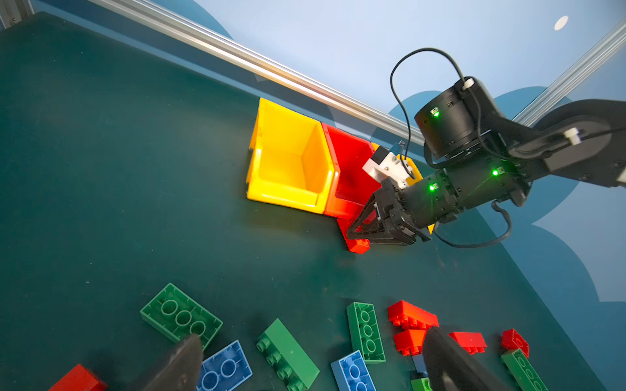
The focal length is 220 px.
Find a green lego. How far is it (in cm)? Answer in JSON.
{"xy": [362, 316], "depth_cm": 28.8}
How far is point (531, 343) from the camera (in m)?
0.432
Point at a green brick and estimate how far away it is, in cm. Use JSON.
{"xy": [172, 312], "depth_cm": 20.4}
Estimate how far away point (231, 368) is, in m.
0.195
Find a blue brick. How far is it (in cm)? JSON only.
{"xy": [225, 371], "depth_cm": 19.3}
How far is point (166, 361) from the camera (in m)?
0.070
